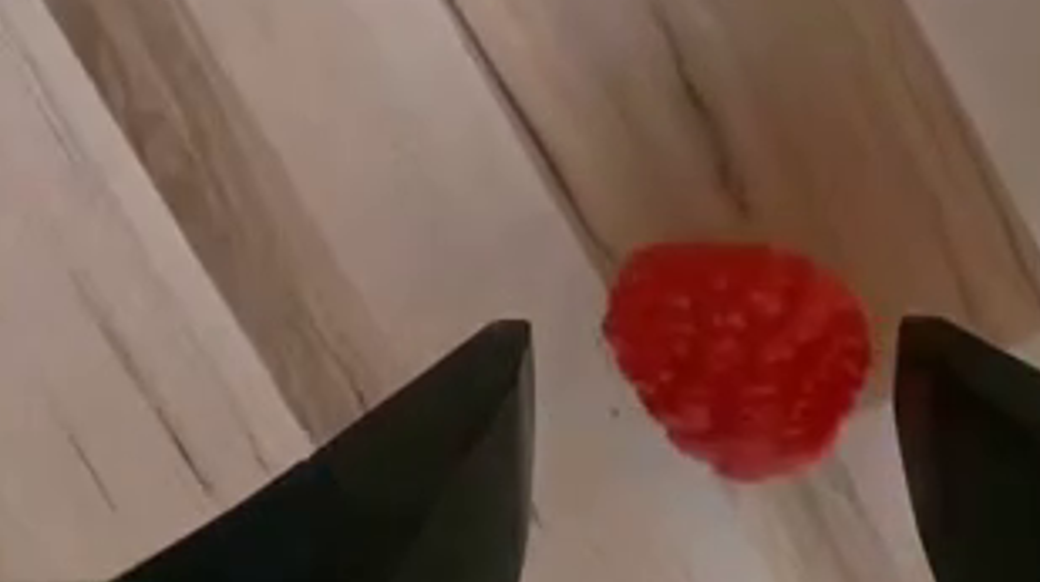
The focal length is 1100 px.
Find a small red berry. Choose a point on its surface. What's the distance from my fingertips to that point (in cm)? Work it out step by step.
Where the fingertips would meet: pixel (734, 362), depth ≈ 10.9 cm
Small red berry: pixel (745, 354), depth ≈ 10.5 cm
Forward = object depth - fingertip depth = 10.5 - 10.9 = -0.4 cm
Right of the fingertips ≈ 0.1 cm
Down from the fingertips ≈ -0.1 cm
Total distance = √(forward² + right² + down²) = √((-0.4)² + 0.1² + (-0.1)²) = 0.4 cm
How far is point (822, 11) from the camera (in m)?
0.114
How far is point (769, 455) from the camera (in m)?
0.107
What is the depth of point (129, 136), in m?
0.133
